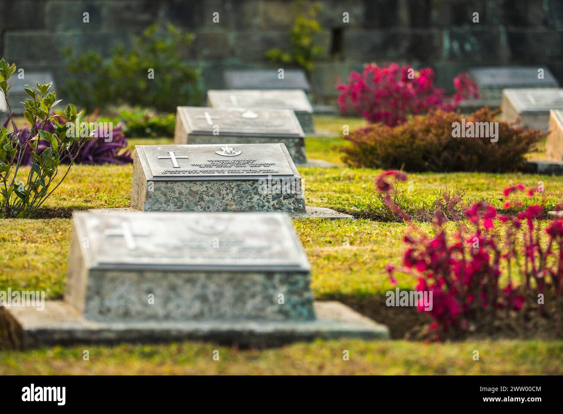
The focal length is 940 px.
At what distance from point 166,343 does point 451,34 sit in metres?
14.7

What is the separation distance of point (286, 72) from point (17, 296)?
12.6 metres

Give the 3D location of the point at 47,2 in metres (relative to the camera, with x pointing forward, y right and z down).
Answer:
(16.83, -4.17, -3.65)

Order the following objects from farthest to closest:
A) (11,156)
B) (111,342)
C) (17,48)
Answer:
(17,48) → (11,156) → (111,342)

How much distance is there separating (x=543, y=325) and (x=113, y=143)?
6.88 m

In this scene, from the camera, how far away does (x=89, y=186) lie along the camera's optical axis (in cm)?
863

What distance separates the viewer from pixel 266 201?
7.33 m

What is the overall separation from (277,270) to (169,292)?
0.53 meters

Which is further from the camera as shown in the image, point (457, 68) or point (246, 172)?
point (457, 68)

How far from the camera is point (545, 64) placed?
18500 mm

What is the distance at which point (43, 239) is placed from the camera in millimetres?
6223

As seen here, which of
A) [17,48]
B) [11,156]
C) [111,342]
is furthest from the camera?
[17,48]

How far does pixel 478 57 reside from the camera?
1828 centimetres

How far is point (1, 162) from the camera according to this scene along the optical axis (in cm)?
694

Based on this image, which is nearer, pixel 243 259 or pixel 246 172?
pixel 243 259

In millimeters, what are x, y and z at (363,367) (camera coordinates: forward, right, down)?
(4141, 359, 707)

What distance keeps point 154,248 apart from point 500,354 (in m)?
1.72

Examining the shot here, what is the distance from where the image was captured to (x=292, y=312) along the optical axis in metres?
4.66

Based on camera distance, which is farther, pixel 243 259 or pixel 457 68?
pixel 457 68

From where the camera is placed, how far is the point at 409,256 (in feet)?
15.2

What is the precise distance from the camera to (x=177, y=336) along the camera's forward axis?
444cm

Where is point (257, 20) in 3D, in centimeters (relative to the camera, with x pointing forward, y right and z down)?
(1744, -44, -346)
